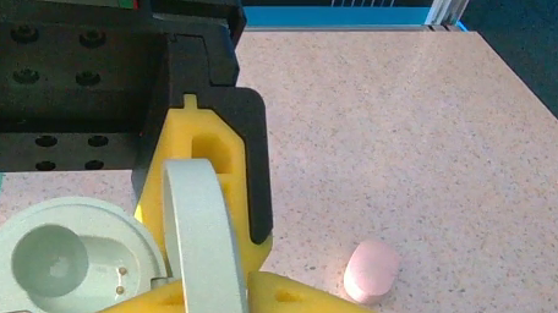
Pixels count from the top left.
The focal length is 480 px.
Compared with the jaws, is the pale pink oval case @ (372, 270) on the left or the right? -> right
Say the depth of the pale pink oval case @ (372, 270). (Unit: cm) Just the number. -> 42.6
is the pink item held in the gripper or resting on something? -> It's resting on the speckled surface, not held in the gripper.
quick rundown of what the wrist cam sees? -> A black gripper with yellow fingers is over a speckled, pinkish-beige surface, with a pale grey curved piece at the fingers. A pale round item with a circular recess is at lower left, and a small rounded pink object is at lower right. There's a blue strip along the top edge.
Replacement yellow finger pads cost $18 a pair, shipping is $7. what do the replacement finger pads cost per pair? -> They cost $18 a pair.
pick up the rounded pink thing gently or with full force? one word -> Gently
